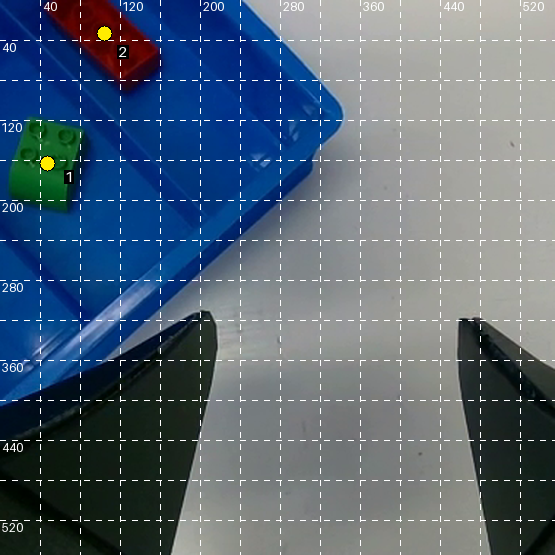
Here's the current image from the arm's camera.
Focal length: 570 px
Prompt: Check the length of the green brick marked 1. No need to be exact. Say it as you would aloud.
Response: five centimetres

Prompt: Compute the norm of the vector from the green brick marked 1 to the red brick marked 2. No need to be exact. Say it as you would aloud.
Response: nine centimetres

